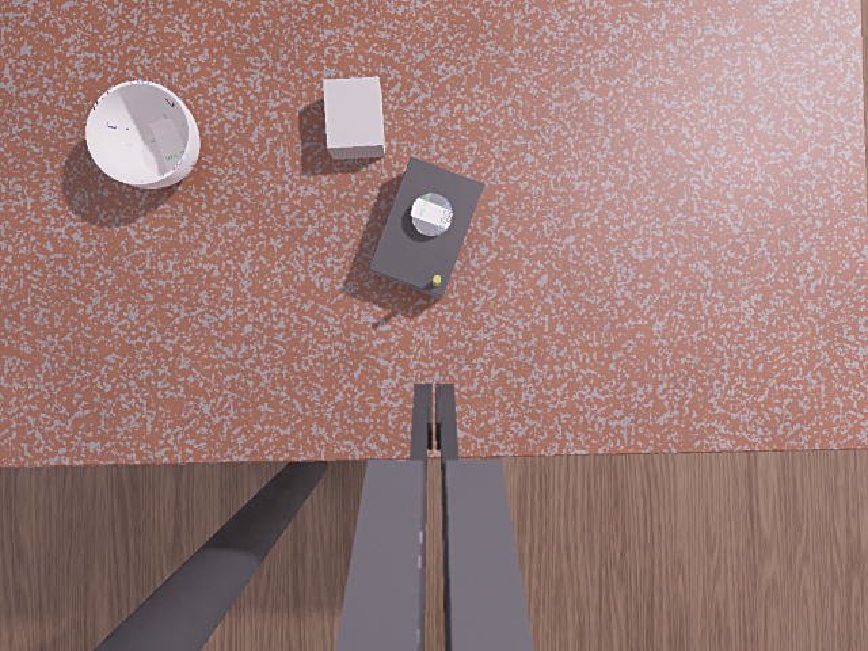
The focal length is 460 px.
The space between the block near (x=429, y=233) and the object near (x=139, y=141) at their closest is 16.8 centimeters.
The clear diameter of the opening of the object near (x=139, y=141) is 8.0 centimeters.
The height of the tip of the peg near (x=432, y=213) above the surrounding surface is 0.9 centimeters.
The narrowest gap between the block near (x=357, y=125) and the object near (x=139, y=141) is 10.6 centimeters.
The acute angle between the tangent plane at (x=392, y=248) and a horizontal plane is 0°.
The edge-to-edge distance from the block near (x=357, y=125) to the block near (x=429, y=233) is 2.6 centimeters.
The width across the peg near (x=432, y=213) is 3.4 centimeters.
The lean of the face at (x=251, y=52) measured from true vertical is 90°.
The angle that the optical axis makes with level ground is 88°.
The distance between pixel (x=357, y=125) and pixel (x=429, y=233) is 11.3 centimeters.
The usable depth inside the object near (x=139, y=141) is 4.0 centimeters.
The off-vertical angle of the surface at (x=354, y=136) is 90°.
